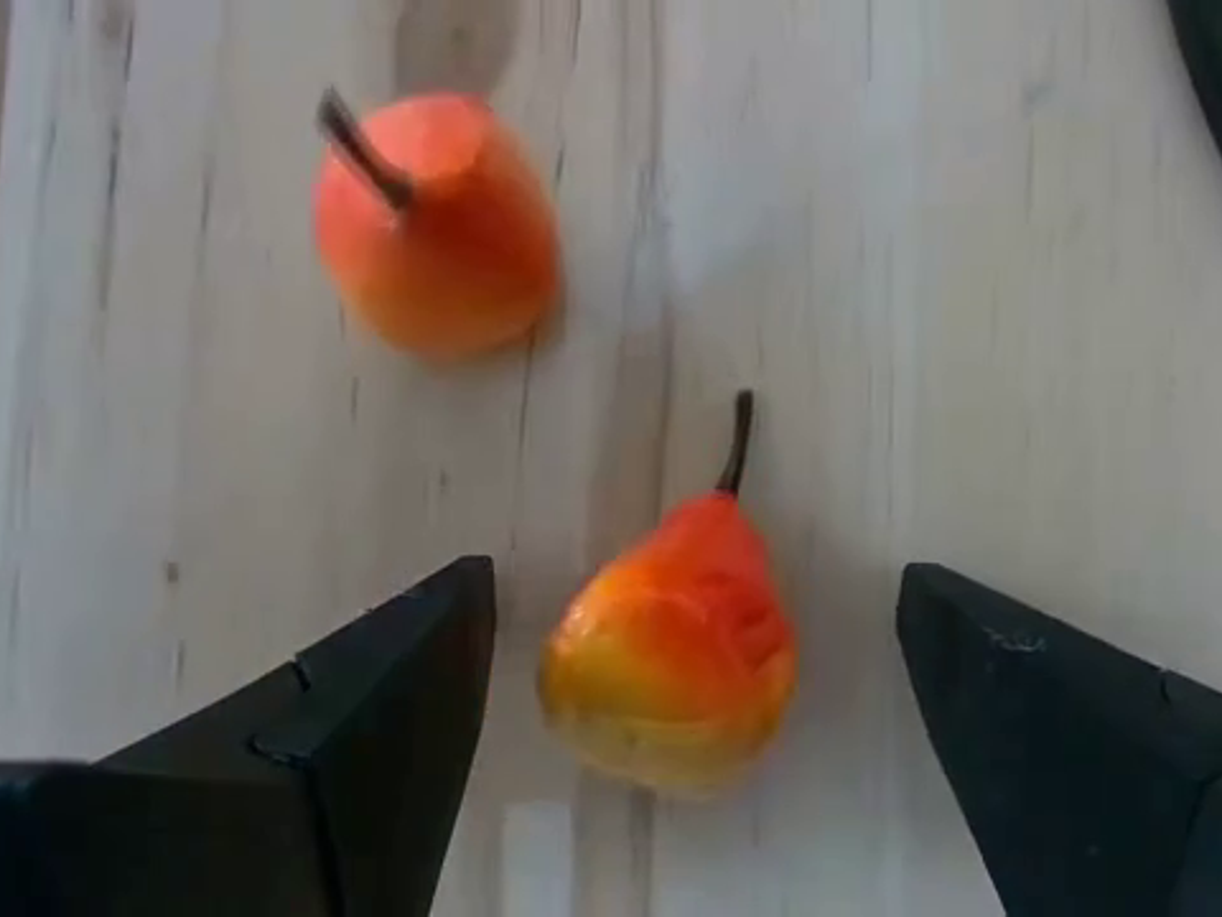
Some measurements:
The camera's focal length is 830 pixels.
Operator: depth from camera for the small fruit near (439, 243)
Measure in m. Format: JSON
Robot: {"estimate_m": 0.087}
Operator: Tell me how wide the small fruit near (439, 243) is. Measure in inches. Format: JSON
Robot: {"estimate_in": 1.1}
